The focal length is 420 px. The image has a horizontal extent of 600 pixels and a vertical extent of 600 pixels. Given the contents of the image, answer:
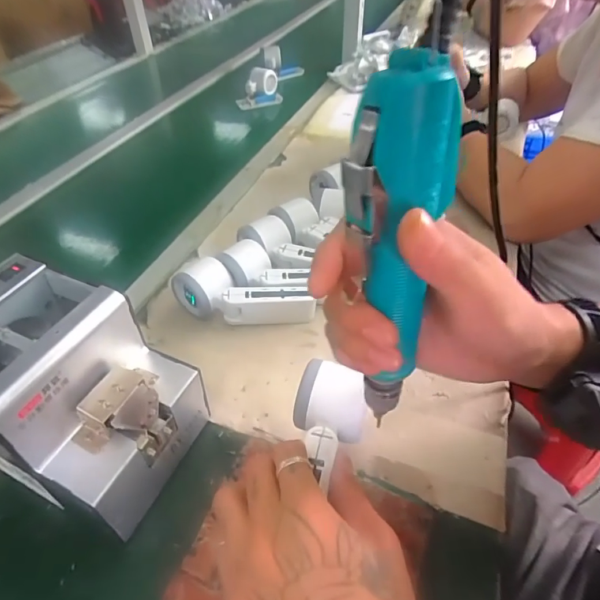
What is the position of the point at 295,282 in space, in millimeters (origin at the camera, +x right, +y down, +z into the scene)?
(-8, -19, 478)

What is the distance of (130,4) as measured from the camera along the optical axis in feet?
3.83

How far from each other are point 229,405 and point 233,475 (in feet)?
0.32

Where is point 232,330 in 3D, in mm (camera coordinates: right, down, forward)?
(-78, 35, 475)

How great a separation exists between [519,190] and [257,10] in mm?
2228

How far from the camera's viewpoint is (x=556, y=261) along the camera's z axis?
70.2 cm

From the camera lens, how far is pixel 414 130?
0.555 ft

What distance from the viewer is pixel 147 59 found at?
1.31 meters

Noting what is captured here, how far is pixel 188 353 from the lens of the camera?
0.45 m

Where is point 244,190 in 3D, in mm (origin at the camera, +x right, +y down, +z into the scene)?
(-94, -177, 684)

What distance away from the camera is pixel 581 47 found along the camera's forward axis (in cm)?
71.0

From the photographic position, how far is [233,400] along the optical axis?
0.41 m

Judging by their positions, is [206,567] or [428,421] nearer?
[206,567]

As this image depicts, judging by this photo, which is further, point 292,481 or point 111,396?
point 111,396

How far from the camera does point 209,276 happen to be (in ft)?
1.57

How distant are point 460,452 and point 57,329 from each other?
1.115ft

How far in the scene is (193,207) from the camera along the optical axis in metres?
1.38

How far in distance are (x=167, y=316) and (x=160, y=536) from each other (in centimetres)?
24.0

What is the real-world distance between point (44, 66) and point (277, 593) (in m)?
1.76

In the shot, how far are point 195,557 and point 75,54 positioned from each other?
1617mm

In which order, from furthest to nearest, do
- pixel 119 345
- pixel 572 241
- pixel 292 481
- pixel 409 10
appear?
pixel 409 10 → pixel 572 241 → pixel 119 345 → pixel 292 481

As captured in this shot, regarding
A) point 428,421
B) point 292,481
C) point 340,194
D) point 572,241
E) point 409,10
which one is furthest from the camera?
point 409,10

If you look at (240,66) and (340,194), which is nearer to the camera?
(340,194)
